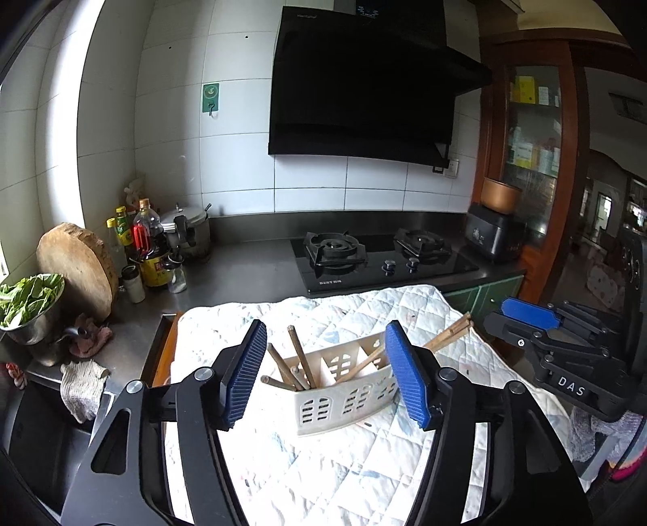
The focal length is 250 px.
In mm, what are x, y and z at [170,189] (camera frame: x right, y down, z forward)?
(-693, -319, 917)

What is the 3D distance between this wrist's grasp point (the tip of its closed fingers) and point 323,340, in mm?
431

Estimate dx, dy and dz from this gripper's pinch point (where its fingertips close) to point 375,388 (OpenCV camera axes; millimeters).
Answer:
(72, 150, 195)

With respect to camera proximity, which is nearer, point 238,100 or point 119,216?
point 119,216

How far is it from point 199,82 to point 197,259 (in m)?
0.759

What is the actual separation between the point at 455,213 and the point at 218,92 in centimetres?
141.3

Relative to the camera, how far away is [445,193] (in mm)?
1289

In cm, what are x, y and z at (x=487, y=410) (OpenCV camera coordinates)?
(5.9, 5.5, 6.5)

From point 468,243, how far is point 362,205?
0.586 m

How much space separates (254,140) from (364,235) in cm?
68.9

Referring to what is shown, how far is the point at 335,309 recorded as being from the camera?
63.9cm

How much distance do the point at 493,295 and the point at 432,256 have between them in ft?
1.176

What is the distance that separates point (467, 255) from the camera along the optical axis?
3.554ft

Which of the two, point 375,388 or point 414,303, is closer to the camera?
point 375,388

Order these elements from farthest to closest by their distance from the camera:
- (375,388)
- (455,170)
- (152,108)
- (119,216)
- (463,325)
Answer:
(455,170)
(152,108)
(119,216)
(375,388)
(463,325)

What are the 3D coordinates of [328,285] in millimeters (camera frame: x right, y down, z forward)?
(6, 77, 799)

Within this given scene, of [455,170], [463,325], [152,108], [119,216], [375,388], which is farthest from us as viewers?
[455,170]

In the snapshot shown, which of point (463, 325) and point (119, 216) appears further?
point (119, 216)

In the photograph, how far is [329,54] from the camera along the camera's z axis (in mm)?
740

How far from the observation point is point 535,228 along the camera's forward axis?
3.254 ft

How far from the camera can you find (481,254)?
1.098m

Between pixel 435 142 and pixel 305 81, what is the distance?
0.687m

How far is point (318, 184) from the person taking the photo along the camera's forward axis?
1102mm

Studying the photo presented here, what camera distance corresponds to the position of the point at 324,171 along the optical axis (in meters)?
1.079

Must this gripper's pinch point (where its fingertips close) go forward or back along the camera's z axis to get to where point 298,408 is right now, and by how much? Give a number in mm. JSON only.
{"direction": "forward", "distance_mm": 154}

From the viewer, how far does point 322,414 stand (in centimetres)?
30.8

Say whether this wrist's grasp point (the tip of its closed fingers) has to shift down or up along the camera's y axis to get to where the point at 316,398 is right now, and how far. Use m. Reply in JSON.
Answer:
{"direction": "down", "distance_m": 0.136}
